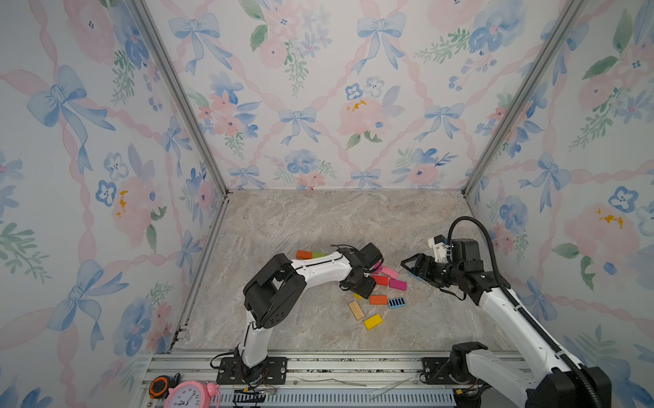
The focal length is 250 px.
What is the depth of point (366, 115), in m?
0.99
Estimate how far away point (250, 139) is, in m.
1.05
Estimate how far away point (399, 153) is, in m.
1.12
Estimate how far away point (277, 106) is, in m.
0.95
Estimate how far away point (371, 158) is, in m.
1.14
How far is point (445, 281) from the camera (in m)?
0.70
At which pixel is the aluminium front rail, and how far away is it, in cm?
(393, 374), 76.8 cm
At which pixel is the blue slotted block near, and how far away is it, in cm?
(399, 302), 88.2 cm
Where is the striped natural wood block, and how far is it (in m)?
(357, 311), 0.861 m
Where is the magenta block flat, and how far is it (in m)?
(394, 283), 0.935 m
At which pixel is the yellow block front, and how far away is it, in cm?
(376, 320), 85.2 cm
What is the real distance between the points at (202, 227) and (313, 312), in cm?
60.6
